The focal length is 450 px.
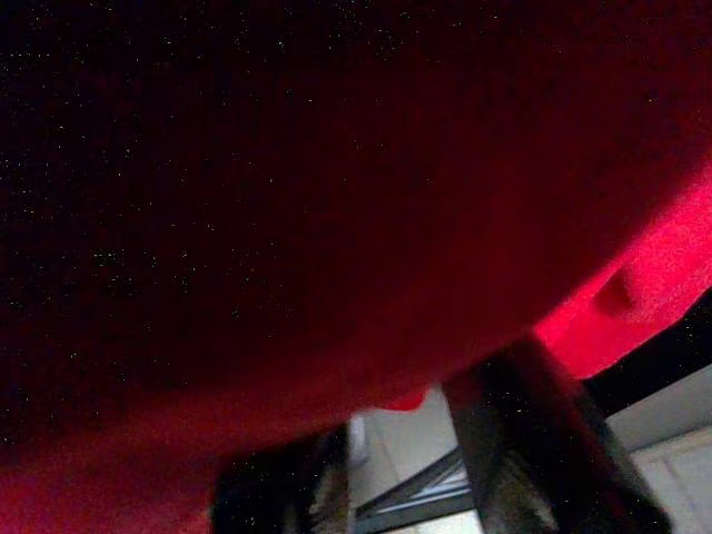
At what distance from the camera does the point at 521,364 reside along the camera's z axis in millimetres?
68

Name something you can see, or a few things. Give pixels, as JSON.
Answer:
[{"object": "red garment", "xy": [335, 167]}]
